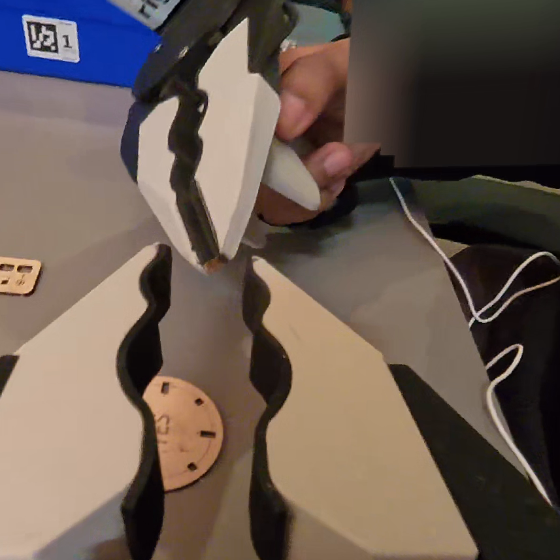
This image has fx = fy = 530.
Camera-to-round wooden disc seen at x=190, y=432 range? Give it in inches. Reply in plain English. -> The round wooden disc seen at x=190, y=432 sits 8.3 in from the camera.
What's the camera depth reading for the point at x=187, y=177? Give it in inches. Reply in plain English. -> The distance from the camera to the point at x=187, y=177 comes out to 7.2 in.
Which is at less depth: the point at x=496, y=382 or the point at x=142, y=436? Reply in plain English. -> The point at x=496, y=382 and the point at x=142, y=436 differ in depth, and the closer of them is the point at x=142, y=436.
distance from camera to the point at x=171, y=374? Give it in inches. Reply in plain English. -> Relative to the camera, the point at x=171, y=374 sits at a depth of 9.2 in.
